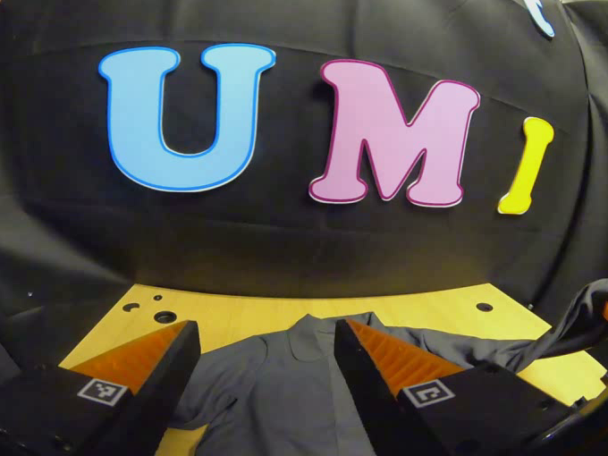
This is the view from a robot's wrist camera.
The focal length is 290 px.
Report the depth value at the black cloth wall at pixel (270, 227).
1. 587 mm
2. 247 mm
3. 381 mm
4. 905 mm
1.
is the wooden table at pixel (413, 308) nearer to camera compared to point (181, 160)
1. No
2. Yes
1.
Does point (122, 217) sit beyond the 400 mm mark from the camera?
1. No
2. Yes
2.
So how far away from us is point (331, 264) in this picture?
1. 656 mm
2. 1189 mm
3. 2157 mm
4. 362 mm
1.
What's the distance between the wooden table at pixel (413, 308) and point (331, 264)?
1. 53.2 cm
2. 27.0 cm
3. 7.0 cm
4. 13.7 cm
2.
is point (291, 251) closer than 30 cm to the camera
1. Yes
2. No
2.
